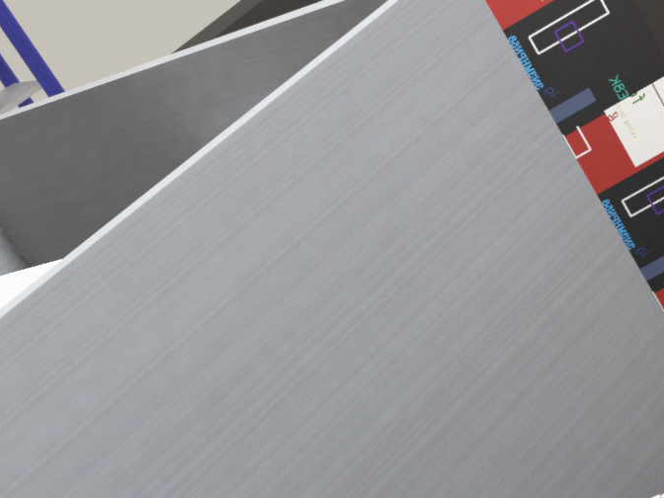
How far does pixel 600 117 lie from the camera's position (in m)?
0.50

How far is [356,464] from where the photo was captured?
0.37 m

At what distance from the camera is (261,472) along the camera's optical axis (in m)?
0.36

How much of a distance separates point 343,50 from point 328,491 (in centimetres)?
10.8

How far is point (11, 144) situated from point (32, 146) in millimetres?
19

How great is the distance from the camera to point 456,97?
39.5 centimetres

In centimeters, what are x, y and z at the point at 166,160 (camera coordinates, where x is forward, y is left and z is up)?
(57.2, 6.2, 3.3)

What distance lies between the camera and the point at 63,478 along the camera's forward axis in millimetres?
331

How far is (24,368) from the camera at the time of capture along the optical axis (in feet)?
1.07

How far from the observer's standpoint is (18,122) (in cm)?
64.6

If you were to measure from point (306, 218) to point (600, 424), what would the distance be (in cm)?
10.8

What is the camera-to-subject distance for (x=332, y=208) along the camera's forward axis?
37.2 centimetres

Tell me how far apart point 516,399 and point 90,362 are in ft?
0.40

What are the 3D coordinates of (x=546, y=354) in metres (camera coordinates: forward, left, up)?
(0.406, -0.057, -0.028)

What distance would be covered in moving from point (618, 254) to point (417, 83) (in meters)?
0.08

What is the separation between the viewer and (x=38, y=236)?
0.71 metres

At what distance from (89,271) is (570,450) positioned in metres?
0.15

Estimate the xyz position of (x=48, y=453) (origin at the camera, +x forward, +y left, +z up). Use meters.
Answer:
(0.329, 0.061, -0.044)
